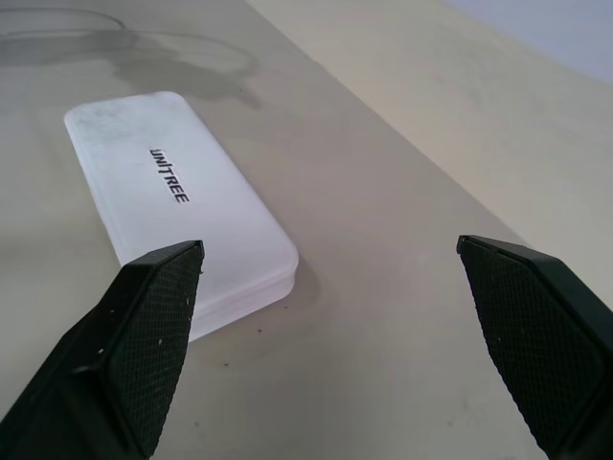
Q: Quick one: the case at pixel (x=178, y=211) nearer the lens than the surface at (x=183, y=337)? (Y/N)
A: N
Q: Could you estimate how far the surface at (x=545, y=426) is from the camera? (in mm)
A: Its depth is about 67 millimetres.
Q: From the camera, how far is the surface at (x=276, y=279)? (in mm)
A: The depth is 186 millimetres.
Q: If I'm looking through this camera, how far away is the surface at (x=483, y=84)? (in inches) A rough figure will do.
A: It's 17 inches away.
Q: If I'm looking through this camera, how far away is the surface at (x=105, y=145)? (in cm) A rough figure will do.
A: Somewhere near 22 centimetres.
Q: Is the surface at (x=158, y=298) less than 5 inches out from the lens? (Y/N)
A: Y
